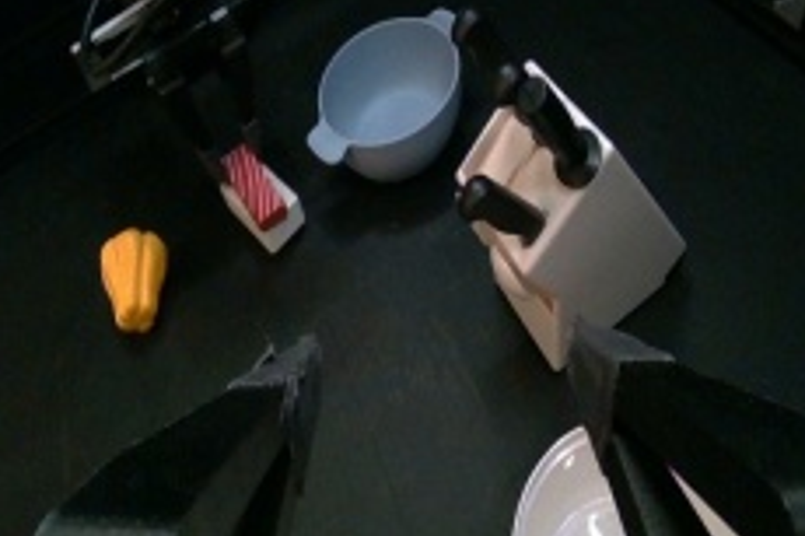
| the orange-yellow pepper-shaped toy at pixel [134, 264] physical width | 5 centimetres |
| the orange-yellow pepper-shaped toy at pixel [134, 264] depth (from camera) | 43 centimetres |
